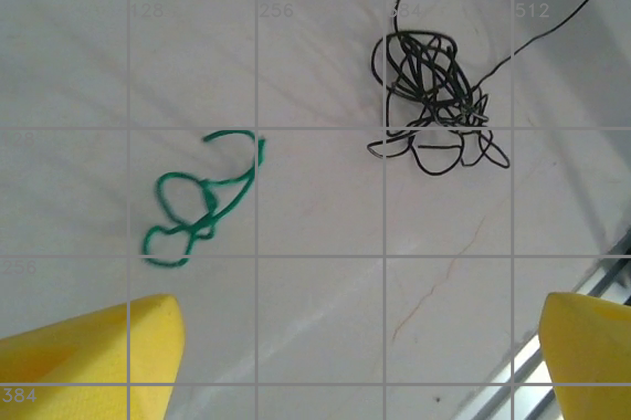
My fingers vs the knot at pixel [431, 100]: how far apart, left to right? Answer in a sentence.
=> Compared with the fingertips, the knot at pixel [431, 100] sits off to the side by 0.043 meters to the right.
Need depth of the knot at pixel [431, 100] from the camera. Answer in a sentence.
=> As far as I can tell, the knot at pixel [431, 100] is 0.260 meters from the camera.
